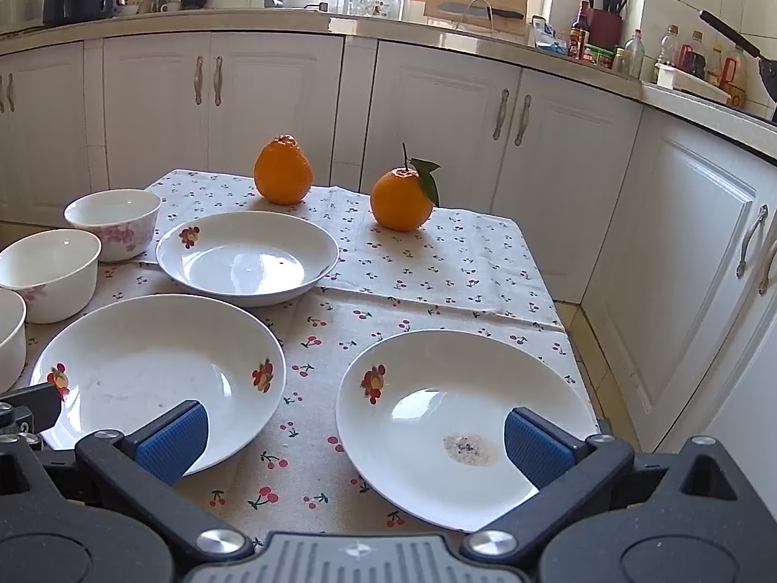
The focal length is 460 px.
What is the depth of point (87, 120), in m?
1.240
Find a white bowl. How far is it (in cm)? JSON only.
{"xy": [30, 269], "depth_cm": 36.9}
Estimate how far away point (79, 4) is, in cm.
105.2
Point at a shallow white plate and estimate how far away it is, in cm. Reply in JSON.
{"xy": [237, 257], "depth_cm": 48.9}
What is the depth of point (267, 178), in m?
0.605
